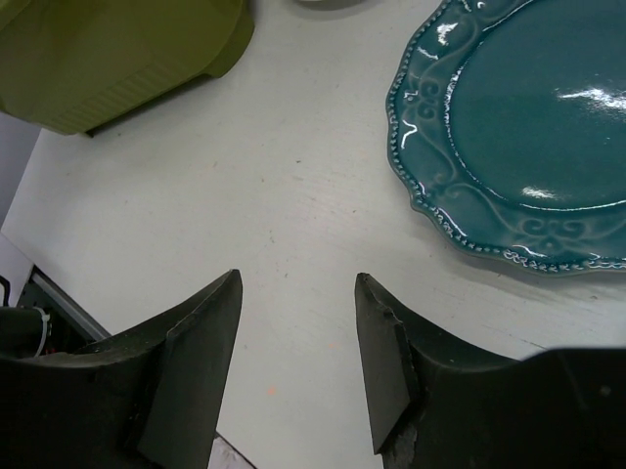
> How much further along its pointing direction must the tool tip go to reach the level of the teal plate seen at (507, 97)?
About 0.128 meters along the axis.
> need to line the fingers up with the teal plate seen at (507, 97), which way, left or right?
Going by the photo, right.
